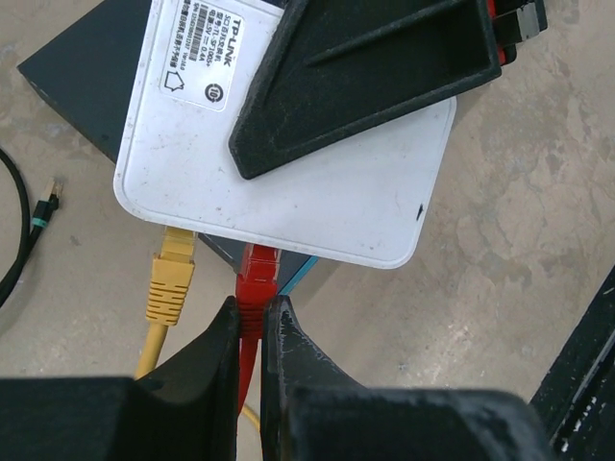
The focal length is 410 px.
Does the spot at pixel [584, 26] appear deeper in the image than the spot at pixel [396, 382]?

Yes.

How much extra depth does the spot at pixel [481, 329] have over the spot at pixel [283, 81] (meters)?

Approx. 0.242 m.

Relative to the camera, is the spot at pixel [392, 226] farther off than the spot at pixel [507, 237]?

No.

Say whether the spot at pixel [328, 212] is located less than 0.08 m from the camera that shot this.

No.

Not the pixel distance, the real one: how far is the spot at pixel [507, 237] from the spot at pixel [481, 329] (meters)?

Approx. 0.089 m.

